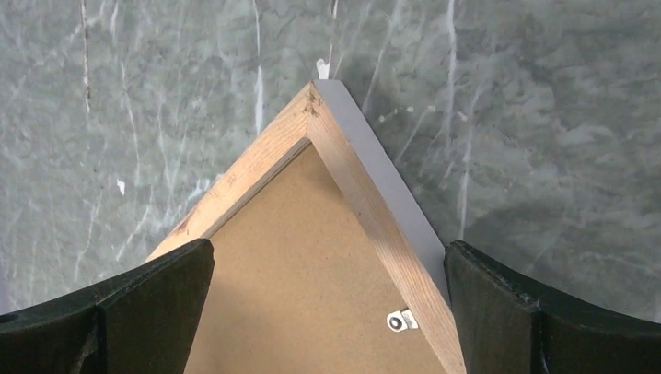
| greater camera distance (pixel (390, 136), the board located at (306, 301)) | the board located at (306, 301) |
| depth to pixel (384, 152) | 6 in |
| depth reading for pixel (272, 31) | 7 in |
